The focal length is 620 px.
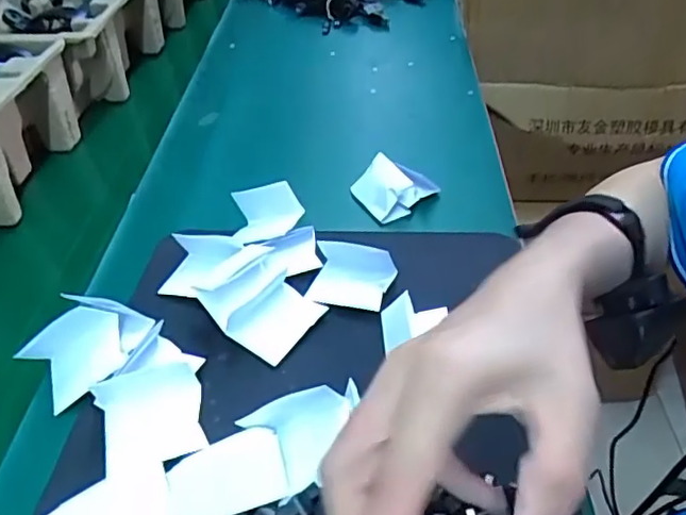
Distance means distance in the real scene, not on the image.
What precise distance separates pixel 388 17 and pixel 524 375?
724 mm

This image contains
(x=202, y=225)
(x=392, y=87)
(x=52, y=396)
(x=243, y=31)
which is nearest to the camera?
(x=52, y=396)

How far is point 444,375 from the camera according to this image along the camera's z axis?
210 millimetres

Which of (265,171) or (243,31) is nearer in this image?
(265,171)

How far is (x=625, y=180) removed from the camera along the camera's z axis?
39.8cm

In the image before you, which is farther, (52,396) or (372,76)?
(372,76)

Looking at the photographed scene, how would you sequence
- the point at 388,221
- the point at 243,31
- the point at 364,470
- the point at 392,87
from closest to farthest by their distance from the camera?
the point at 364,470, the point at 388,221, the point at 392,87, the point at 243,31

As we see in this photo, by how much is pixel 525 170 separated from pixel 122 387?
69.4 cm

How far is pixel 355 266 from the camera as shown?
1.573 ft

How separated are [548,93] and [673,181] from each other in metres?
0.49

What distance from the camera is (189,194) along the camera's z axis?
63.0cm

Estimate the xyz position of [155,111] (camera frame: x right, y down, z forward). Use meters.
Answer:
(-0.237, -0.186, 0.783)

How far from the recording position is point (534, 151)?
0.87m

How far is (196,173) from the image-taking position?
64.0cm

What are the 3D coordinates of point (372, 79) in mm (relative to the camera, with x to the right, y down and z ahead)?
(36, -215, 733)

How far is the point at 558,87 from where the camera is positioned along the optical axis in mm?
807

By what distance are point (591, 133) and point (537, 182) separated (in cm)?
11.4

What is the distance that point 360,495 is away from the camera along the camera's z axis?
0.697 feet

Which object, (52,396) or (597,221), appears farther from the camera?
(52,396)

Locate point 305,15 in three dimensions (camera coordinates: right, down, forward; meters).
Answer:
(-0.054, -0.349, 0.873)

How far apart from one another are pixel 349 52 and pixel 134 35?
0.904 feet

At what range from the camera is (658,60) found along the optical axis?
770 millimetres

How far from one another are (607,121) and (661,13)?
14.9 cm
